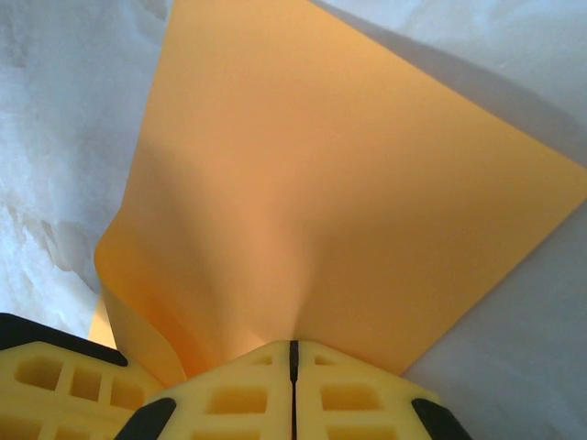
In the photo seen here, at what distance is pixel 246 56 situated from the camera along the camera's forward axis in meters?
0.084

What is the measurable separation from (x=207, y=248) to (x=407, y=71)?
0.231 ft

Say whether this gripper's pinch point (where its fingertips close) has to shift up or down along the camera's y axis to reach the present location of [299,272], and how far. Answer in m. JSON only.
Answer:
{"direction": "up", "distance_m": 0.023}

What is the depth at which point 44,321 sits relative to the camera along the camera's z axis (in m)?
0.187

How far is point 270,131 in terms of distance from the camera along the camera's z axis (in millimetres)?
85

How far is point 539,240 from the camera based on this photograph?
0.197 feet

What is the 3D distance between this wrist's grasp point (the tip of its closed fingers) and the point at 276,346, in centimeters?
1.1

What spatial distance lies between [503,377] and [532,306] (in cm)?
1.6

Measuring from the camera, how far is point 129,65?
0.108 meters

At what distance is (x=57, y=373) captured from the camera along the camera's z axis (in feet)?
0.321

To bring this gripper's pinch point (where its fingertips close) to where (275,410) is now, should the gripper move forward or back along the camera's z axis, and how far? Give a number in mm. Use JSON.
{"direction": "back", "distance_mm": 32}

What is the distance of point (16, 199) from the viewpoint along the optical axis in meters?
0.174

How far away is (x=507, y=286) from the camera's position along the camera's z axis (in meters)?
0.065

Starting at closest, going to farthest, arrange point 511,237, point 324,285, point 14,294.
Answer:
point 511,237 < point 324,285 < point 14,294

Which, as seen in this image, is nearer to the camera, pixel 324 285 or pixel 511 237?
pixel 511 237

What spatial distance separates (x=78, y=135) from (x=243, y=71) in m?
0.082

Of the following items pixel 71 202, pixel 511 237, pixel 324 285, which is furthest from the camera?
pixel 71 202

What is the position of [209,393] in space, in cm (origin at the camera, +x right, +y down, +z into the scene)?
(-1.6, 3.2, 6.8)

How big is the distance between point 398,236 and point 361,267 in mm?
11

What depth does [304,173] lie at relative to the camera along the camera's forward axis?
82 millimetres

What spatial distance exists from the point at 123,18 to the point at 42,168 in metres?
0.083

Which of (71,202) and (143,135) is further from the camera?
(71,202)

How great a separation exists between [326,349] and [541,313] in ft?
0.144

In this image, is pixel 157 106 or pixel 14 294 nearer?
pixel 157 106

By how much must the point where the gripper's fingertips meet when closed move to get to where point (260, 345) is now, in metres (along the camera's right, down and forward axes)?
(-0.010, -0.001, 0.009)

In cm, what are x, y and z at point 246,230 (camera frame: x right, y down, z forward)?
(-1.3, 0.2, 9.6)

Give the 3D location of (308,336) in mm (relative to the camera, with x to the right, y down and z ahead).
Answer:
(4, 29, 92)
